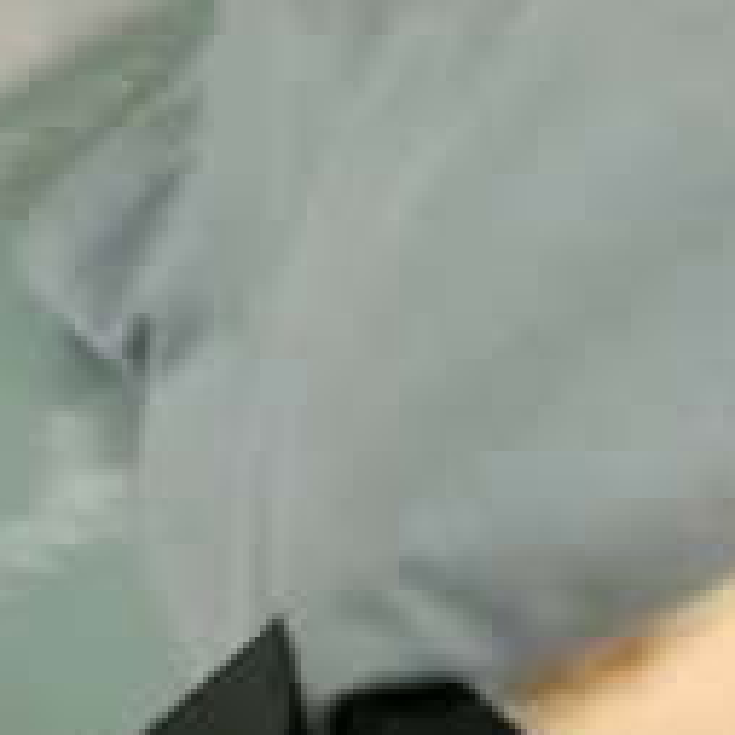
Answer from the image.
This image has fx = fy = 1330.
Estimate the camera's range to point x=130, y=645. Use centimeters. 44.3 cm
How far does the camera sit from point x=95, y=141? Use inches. 16.9 in
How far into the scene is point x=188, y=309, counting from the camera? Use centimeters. 41.7 cm
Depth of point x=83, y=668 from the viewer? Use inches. 17.6 in
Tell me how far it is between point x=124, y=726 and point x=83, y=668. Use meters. 0.024 m
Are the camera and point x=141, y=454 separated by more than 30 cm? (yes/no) yes
